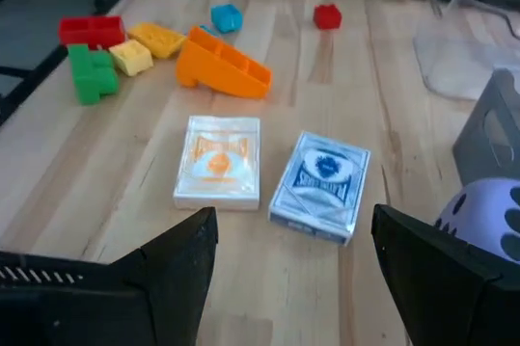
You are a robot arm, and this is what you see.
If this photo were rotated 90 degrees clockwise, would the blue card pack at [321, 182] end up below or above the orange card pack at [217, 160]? below
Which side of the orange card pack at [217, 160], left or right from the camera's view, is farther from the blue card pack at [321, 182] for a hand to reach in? left
